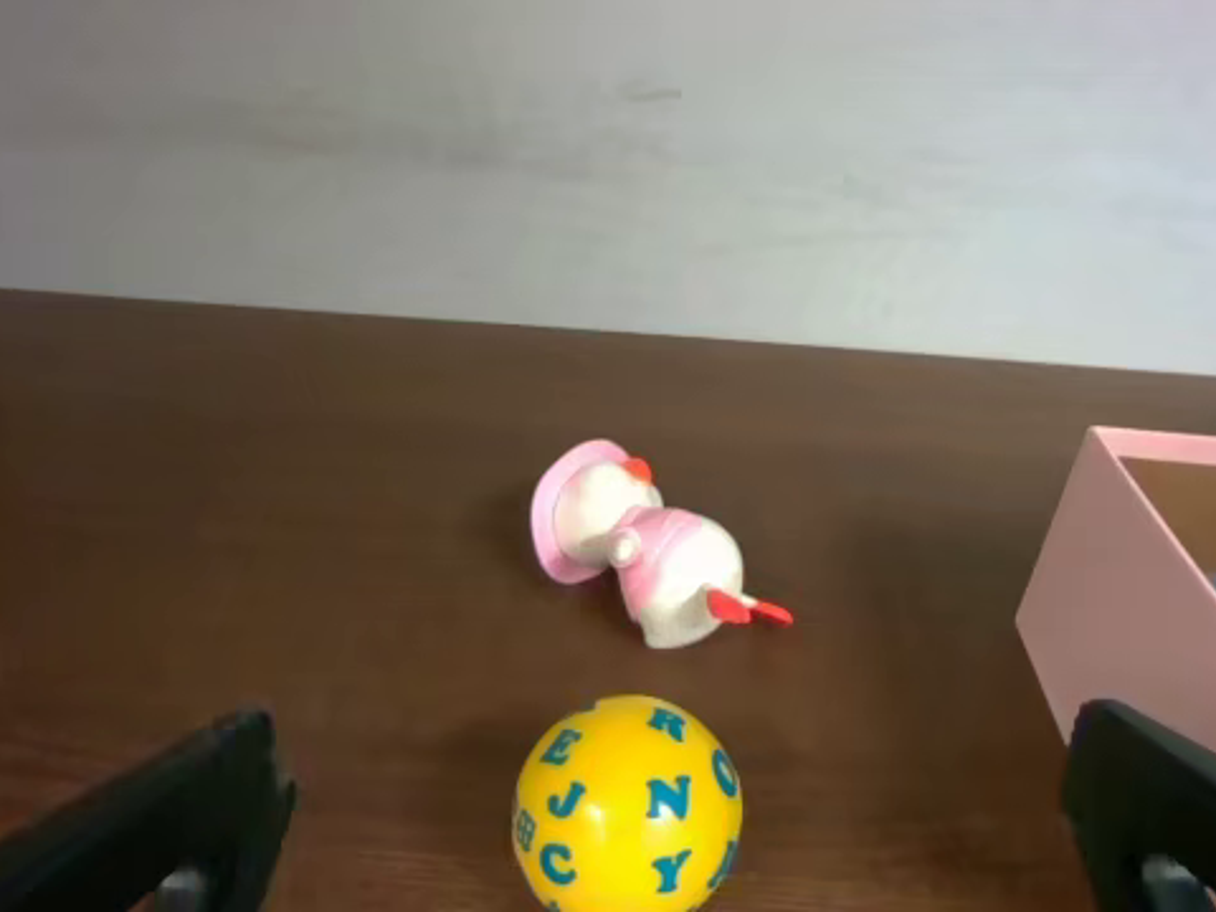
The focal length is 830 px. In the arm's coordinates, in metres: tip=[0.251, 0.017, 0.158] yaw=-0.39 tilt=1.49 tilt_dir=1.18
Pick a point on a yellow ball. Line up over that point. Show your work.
Yellow ball: pixel (627, 801)
Going straight down, the gripper lands: below the picture
Error right in the picture: about -0.007 m
Error up in the picture: about 0.078 m
Picture right, in the arm's axes = (cos(yaw), sin(yaw)) = (cos(-0.39), sin(-0.39)) = (0.925, -0.380)
Picture up, in the arm's axes = (-sin(yaw), cos(yaw)) = (0.380, 0.925)
Move = error right * picture right + error up * picture up = -0.007 * (0.925, -0.380) + 0.078 * (0.380, 0.925) = (0.023, 0.075) m
Target = tip + move = (0.251, 0.017) + (0.023, 0.075) = (0.274, 0.092) m
Length of the move = sqrt(0.023^2 + 0.075^2) = 0.078 m
Lined up before moving (within 0.02 m)? 0.078 >= 0.02, so no
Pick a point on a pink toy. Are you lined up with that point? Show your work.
Pink toy: pixel (606, 523)
Going straight down, the gripper lands: below the picture
Error right in the picture: about -0.025 m
Error up in the picture: about 0.221 m
Picture right, in the arm's axes = (cos(yaw), sin(yaw)) = (cos(-0.39), sin(-0.39)) = (0.925, -0.380)
Picture up, in the arm's axes = (-sin(yaw), cos(yaw)) = (0.380, 0.925)
Move = error right * picture right + error up * picture up = -0.025 * (0.925, -0.380) + 0.221 * (0.380, 0.925) = (0.061, 0.214) m
Target = tip + move = (0.251, 0.017) + (0.061, 0.214) = (0.312, 0.231) m
Length of the move = sqrt(0.061^2 + 0.214^2) = 0.223 m
Lined up (within 0.02 m)? 0.223 >= 0.02, so no
